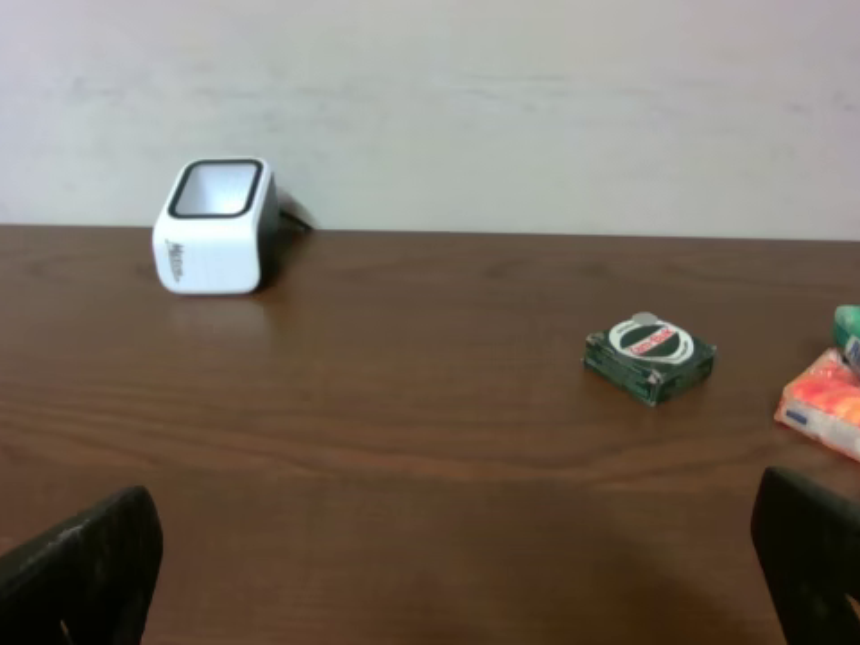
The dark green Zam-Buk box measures 2.8 in across.
